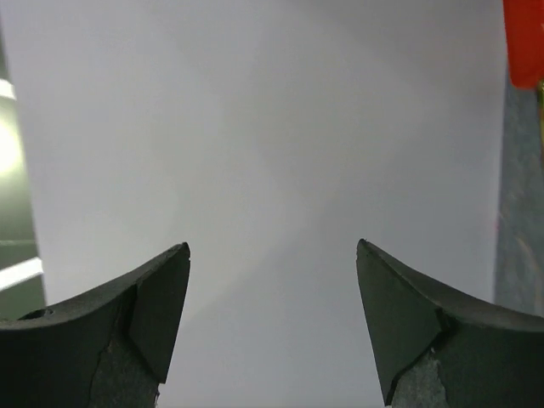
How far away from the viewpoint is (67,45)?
2.038 ft

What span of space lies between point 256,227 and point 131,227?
25.9 cm

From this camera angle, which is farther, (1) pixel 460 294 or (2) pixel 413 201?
(2) pixel 413 201

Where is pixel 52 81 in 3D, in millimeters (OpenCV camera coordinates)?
(-435, -240, 638)

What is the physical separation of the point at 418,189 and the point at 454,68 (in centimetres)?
22.5

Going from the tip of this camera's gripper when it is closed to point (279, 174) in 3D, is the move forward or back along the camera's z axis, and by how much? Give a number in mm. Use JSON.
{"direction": "forward", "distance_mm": 499}

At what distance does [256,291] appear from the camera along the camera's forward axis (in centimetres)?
69.5

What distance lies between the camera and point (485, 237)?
639mm

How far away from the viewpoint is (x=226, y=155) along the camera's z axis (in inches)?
25.46

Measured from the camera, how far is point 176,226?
67.9cm

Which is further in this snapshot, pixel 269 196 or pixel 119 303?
pixel 269 196

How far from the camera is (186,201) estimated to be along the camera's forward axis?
66.8cm

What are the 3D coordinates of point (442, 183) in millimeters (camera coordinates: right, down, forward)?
(314, -42, 630)

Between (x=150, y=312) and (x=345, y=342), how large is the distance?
0.68 metres

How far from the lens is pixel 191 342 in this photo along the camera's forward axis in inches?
28.56

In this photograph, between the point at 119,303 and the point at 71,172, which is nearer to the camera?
the point at 119,303

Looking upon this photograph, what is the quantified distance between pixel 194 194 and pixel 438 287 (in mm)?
610

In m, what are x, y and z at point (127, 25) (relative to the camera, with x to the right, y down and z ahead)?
(-0.276, -0.333, 0.610)

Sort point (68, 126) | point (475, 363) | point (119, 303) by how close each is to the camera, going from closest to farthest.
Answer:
1. point (475, 363)
2. point (119, 303)
3. point (68, 126)

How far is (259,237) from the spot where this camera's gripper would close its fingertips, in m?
0.53

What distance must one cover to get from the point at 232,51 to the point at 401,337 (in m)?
0.62

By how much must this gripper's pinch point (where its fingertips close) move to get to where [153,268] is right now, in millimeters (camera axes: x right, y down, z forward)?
(-38, 2, -41)

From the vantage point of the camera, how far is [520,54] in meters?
0.47

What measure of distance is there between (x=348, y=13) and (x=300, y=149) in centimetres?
25.3

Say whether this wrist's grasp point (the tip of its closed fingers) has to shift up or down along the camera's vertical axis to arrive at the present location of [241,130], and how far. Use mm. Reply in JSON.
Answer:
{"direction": "up", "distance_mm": 161}

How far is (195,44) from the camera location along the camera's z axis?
0.61 metres

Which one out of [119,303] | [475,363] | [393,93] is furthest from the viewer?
[393,93]
